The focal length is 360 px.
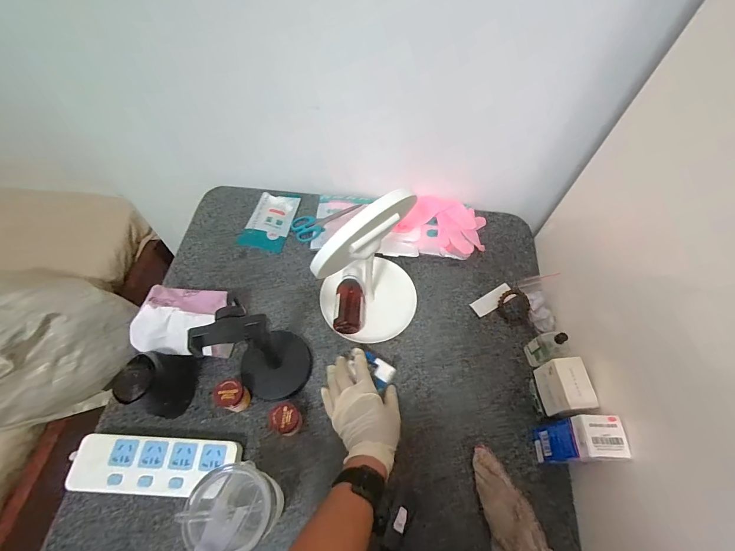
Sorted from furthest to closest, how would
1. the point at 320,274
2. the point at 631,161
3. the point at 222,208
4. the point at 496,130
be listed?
1. the point at 222,208
2. the point at 496,130
3. the point at 631,161
4. the point at 320,274

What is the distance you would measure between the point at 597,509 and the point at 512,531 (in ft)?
0.707

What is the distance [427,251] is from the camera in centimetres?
68.8

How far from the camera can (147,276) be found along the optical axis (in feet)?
3.364

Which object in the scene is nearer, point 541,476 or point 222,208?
point 541,476

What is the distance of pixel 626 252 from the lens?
1.861 feet

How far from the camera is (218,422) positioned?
54.4 centimetres

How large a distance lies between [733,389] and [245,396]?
26.60 inches

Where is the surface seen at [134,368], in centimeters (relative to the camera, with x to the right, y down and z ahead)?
(-30.8, 12.3, 46.9)

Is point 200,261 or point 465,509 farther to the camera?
point 200,261

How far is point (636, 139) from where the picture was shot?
516 mm

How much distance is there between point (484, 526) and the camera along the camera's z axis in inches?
19.04

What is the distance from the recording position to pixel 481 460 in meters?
0.512

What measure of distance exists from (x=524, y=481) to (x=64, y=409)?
90.7 centimetres

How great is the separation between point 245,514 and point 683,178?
684 mm

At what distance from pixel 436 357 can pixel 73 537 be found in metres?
0.547

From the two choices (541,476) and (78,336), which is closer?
(541,476)

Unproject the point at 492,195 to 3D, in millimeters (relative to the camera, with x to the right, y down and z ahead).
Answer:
(257, -164, 729)

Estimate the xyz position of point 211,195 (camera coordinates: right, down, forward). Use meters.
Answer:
(-0.342, -0.175, 0.778)

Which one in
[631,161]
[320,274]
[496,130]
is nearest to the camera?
[320,274]

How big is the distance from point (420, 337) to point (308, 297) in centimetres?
21.5

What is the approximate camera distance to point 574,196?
0.607m

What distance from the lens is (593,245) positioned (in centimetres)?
60.3
